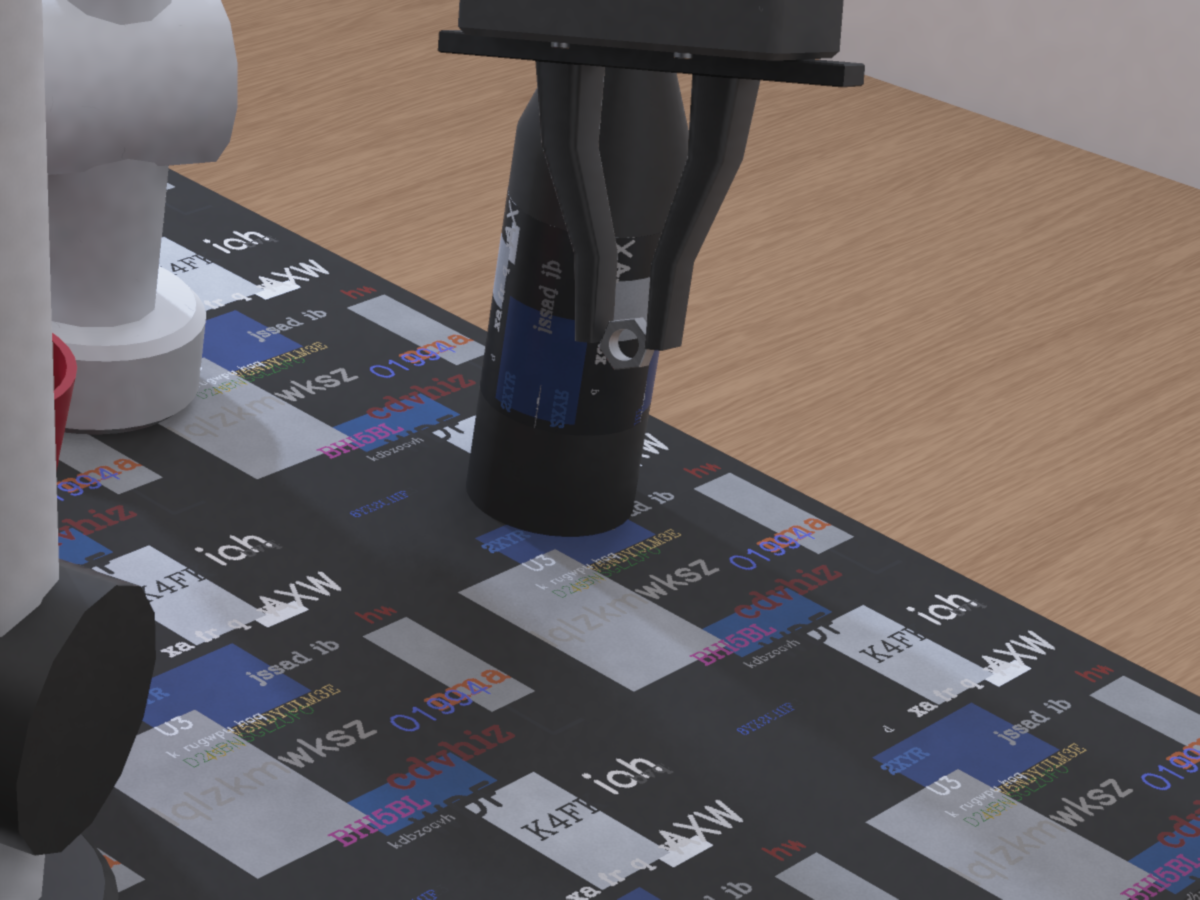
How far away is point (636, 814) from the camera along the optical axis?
1.185m

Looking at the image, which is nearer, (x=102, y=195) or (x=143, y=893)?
(x=143, y=893)

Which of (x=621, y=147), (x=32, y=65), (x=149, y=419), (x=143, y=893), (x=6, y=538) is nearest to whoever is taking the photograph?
(x=32, y=65)

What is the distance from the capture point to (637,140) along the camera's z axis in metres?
1.272

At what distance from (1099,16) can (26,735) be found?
3293 millimetres

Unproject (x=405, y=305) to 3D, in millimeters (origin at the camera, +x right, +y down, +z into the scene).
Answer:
(-75, -56, 1481)

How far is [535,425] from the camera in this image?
1316 millimetres

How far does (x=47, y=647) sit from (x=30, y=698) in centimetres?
1.4

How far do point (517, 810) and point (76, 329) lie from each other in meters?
0.276

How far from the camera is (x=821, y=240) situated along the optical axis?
3891mm

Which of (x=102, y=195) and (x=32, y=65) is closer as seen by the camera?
(x=32, y=65)

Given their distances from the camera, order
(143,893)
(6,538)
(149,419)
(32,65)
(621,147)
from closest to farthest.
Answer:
1. (32,65)
2. (6,538)
3. (143,893)
4. (621,147)
5. (149,419)

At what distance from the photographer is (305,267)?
149.8 cm

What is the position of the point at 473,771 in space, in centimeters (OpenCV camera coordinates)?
(-3.9, 10.0, 119.4)

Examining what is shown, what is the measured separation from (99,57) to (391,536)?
19.0 centimetres

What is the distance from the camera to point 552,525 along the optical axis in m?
1.332

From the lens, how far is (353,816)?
3.812 feet

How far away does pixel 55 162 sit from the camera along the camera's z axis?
1.307 meters

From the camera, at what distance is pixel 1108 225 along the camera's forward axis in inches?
158.69

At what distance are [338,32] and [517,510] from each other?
9.586 feet

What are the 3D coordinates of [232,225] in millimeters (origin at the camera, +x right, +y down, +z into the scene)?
(-145, -89, 1523)

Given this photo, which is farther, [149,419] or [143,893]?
[149,419]

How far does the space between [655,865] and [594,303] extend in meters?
0.219
